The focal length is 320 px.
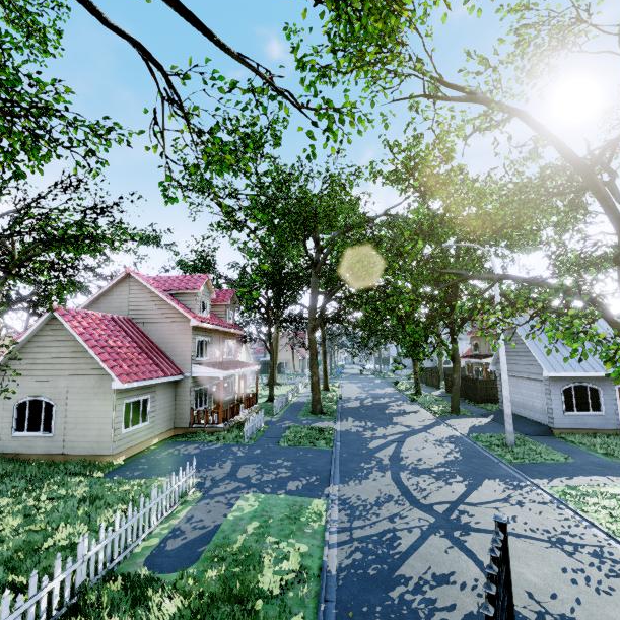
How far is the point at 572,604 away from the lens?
602 centimetres

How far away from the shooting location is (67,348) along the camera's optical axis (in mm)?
13998

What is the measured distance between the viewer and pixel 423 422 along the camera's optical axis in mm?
21370

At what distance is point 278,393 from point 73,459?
23837 mm

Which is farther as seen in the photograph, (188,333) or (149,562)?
(188,333)

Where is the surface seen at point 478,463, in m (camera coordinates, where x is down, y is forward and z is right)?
(6.40, 13.59, 6.99)

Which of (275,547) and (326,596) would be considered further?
(275,547)

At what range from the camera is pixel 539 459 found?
45.1 ft

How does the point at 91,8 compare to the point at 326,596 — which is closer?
the point at 91,8

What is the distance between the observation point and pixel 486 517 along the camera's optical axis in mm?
9185

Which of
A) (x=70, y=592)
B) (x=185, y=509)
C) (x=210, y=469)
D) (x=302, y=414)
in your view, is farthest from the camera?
(x=302, y=414)

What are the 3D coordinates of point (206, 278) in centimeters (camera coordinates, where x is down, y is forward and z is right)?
(-193, 2030, -653)

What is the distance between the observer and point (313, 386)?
24390mm

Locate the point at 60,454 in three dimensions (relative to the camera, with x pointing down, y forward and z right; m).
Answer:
(6.08, 13.41, -10.50)

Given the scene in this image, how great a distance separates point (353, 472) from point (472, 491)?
13.6ft

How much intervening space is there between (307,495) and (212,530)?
3298 mm

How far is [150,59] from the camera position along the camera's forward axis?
4979 mm

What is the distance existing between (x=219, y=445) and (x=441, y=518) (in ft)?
34.5

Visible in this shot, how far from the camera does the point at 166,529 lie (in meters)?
8.47

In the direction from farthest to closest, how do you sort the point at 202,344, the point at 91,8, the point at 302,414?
1. the point at 302,414
2. the point at 202,344
3. the point at 91,8

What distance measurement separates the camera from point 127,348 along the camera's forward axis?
52.0 ft

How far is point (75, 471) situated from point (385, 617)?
39.2ft

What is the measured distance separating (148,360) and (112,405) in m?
3.21
